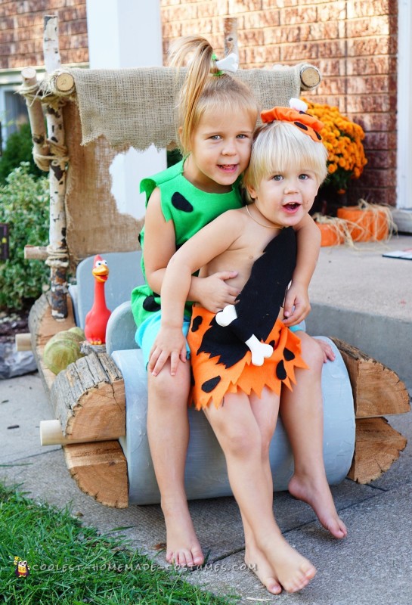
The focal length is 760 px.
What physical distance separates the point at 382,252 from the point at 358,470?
3.02 m

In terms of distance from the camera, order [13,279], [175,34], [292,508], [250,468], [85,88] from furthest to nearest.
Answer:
[175,34] → [13,279] → [85,88] → [292,508] → [250,468]

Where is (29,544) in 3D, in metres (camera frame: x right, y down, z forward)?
(-0.51, 0.71, 2.21)

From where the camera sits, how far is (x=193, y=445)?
2.37 m

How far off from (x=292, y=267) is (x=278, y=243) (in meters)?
0.11

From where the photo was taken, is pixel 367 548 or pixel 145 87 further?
pixel 145 87

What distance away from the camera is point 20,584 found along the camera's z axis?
79.8 inches

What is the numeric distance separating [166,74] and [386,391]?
5.21ft

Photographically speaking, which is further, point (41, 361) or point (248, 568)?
point (41, 361)

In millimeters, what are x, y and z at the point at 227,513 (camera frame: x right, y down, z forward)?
(73, 704, 2535)

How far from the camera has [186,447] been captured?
231cm

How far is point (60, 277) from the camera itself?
3.88 m

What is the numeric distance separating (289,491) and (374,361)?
1.70ft

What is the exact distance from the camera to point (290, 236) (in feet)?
7.93

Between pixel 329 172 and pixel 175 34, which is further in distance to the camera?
pixel 175 34

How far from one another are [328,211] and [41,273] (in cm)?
252

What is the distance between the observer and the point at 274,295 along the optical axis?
2.35 meters

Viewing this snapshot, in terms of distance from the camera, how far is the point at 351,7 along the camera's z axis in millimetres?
5922

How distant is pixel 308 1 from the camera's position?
20.4ft

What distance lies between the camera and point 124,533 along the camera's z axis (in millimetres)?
2406

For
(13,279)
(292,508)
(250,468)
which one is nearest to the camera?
(250,468)

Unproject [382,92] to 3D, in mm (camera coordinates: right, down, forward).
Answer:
(1374, -1629, 5891)

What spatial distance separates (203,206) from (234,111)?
0.32m
